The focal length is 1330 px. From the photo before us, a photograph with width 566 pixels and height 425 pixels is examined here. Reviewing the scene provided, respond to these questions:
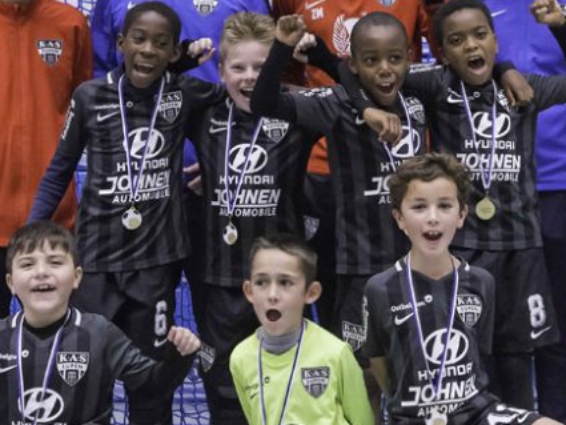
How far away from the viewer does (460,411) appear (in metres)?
3.35

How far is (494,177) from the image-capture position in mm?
3736

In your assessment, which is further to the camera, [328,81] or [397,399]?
[328,81]

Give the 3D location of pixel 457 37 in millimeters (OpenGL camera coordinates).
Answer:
(488, 488, -3704)

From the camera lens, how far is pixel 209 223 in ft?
12.8

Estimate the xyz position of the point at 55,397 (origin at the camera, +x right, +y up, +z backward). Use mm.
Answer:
(-574, -468, -3401)

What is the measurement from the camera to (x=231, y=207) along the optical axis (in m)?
3.87

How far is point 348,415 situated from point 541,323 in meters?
0.69

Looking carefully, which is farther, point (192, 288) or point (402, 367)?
point (192, 288)

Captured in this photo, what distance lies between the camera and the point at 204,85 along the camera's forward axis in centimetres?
391

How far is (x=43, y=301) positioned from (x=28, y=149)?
2.60 ft

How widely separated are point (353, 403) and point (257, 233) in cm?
68

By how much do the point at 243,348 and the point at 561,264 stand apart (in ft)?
3.79

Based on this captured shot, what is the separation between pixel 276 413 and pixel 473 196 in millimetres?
845

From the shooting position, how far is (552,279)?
4060 millimetres

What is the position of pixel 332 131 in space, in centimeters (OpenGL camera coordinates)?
(14, 23, -374)

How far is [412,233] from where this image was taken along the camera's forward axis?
3.36 meters

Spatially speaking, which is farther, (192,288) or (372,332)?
(192,288)

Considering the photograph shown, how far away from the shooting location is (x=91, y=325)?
136 inches

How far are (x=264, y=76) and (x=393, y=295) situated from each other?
2.29 feet

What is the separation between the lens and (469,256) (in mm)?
3726
